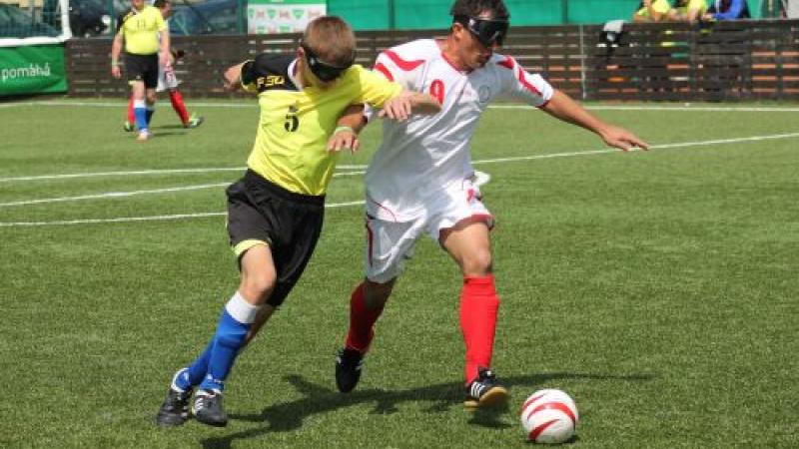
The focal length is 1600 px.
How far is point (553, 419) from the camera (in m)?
6.559
